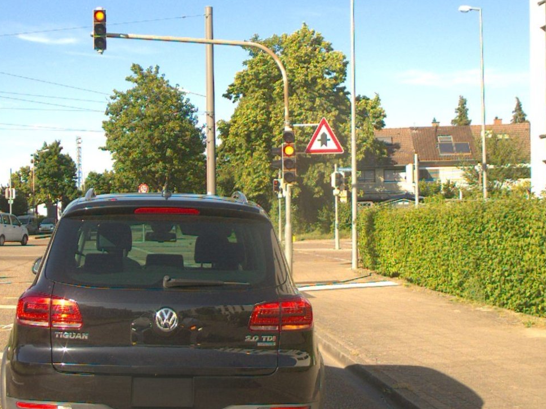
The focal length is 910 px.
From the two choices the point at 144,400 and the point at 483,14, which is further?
the point at 483,14

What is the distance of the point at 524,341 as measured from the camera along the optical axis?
1061 cm

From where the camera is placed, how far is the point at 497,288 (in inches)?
562

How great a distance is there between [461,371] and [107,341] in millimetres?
5007

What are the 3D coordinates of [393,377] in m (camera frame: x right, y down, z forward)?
(1.09, 1.52, 8.50)

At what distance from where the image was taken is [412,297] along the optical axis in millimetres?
16190

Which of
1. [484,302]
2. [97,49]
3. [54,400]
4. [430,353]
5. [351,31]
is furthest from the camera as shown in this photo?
[351,31]

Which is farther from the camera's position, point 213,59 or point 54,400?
point 213,59

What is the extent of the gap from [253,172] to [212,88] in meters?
5.44

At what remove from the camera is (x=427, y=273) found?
1819cm

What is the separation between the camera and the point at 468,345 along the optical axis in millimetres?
10291

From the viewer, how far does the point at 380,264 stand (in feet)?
72.3

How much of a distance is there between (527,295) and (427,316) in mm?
1499

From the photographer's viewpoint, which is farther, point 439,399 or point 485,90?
point 485,90

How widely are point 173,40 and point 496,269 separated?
28.4 feet

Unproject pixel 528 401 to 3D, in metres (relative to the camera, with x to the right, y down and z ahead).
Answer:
(1.98, 1.47, 7.32)

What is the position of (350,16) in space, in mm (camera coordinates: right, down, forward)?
(2011, -4694, 24084)

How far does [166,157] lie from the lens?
224 feet

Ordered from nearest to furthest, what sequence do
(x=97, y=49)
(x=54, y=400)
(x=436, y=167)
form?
(x=54, y=400) → (x=97, y=49) → (x=436, y=167)

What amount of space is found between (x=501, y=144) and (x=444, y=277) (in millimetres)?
48533

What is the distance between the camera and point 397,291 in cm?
1777

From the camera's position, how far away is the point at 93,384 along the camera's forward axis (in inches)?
179

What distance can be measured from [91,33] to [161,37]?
1.52 meters
